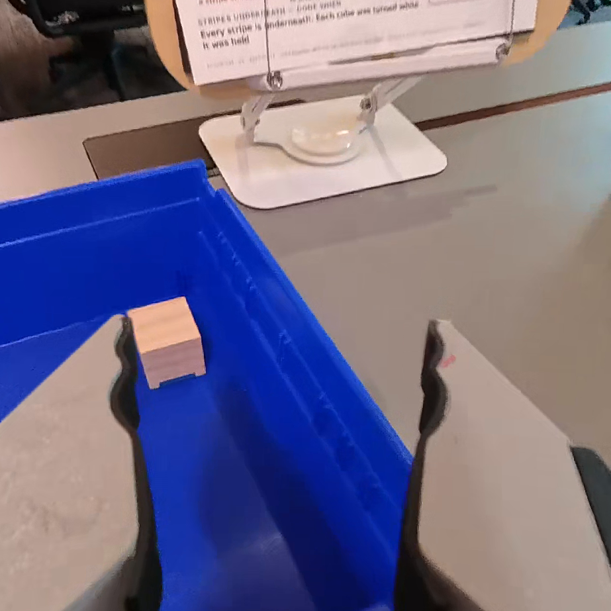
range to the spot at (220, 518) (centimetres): 28.9
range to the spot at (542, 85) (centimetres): 71.9
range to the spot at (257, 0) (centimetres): 37.8
